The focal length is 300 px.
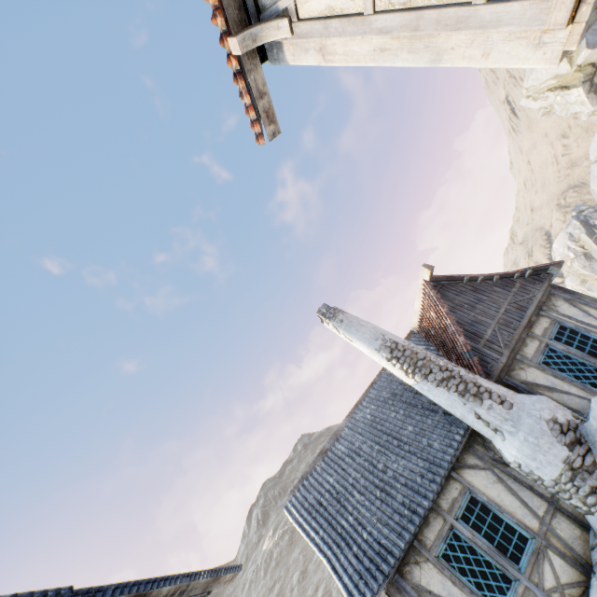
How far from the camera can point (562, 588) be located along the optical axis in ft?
18.6

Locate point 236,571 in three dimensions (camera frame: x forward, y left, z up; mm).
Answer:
(7652, 1590, -6995)

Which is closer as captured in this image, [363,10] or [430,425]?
[363,10]

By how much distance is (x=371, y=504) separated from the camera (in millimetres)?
7297

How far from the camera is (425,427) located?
26.6 ft

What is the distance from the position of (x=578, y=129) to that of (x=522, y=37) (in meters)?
63.9

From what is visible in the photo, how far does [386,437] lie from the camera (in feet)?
28.4

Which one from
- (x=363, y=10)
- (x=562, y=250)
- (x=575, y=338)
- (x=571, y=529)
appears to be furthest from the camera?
(x=562, y=250)

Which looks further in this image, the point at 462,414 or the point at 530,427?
the point at 462,414

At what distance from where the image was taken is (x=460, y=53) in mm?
2408

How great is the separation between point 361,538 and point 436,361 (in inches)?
175

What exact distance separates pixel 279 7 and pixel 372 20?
3.64 feet

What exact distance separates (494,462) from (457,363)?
256cm

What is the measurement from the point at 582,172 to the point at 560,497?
55.5 meters

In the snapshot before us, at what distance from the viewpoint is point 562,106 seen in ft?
92.4

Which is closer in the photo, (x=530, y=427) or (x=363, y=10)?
(x=363, y=10)

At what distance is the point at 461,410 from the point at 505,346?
7.60 feet

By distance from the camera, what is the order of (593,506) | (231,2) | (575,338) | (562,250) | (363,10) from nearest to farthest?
(363,10), (231,2), (593,506), (575,338), (562,250)

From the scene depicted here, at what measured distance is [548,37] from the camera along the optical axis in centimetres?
203

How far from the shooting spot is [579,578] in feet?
18.7

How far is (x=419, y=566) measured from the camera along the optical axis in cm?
625

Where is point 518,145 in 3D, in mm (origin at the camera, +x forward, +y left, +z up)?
(67312, -49538, 34603)

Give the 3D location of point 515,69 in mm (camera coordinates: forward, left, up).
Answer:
(61375, -44593, 47086)
